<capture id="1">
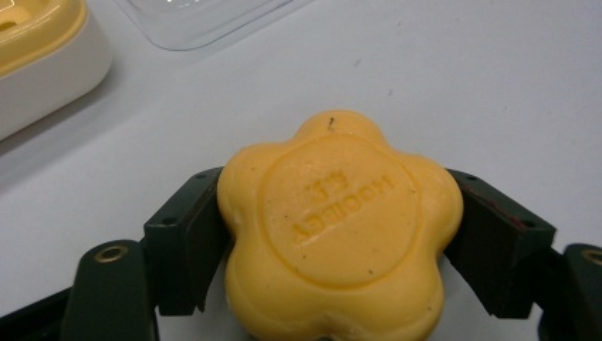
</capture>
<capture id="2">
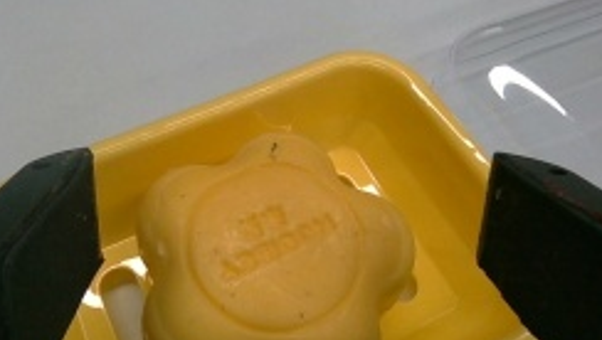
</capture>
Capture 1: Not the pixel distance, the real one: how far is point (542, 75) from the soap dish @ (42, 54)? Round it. about 8 inches
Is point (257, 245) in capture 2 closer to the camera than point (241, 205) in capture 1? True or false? false
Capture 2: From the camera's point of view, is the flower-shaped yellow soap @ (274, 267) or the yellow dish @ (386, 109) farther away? the yellow dish
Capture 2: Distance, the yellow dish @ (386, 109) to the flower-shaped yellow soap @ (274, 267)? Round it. about 3 inches
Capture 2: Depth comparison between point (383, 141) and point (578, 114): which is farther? point (578, 114)
